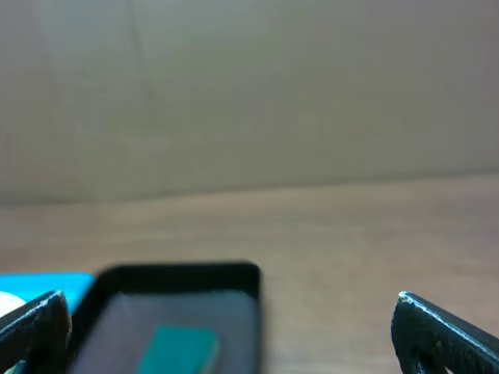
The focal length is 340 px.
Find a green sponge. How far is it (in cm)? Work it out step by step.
Location: (182, 351)
Endpoints: (147, 349), (218, 349)
Apparent span = 218 - 147 = 71 px
Actual span ≈ 6.1 cm
Depth = focal length × actual span / apparent span = 340 × 6.1 / 71 = 29.2 cm
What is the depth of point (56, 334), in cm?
8.9
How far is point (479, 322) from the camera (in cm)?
30.5
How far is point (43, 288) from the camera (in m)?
0.409
